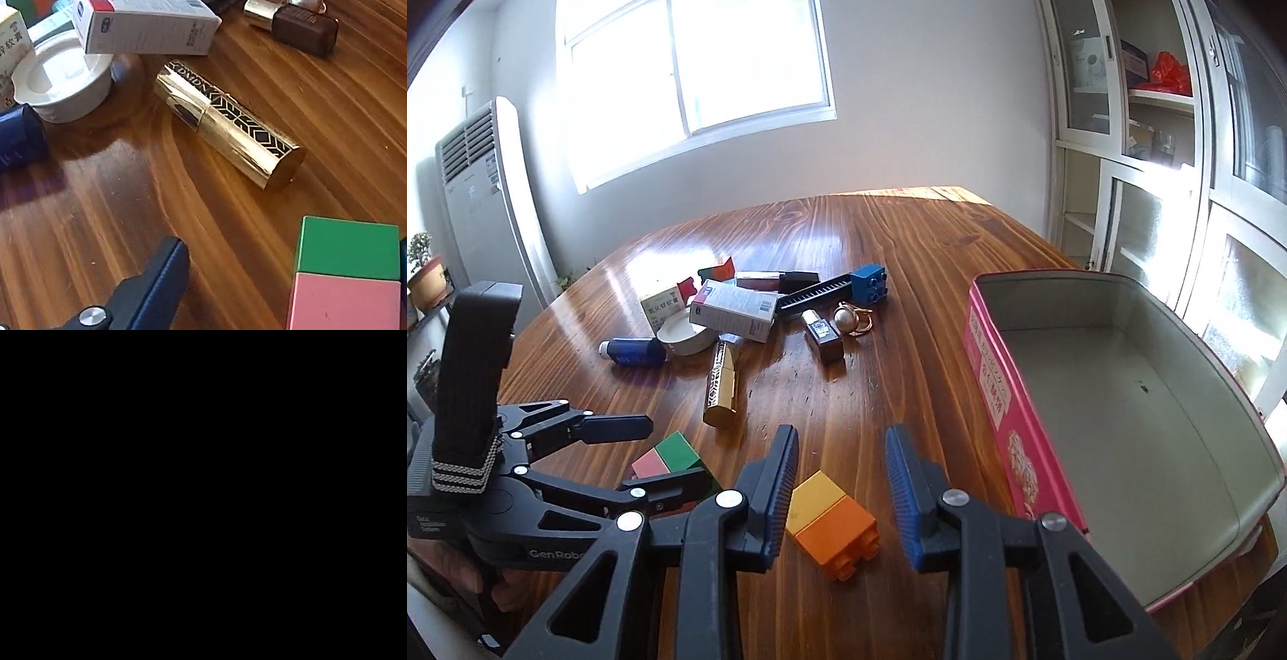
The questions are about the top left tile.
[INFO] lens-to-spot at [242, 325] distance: 121mm.
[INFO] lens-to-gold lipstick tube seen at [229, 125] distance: 148mm.
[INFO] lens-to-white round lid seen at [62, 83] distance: 182mm.
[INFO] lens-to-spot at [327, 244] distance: 103mm.
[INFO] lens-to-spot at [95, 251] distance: 146mm.
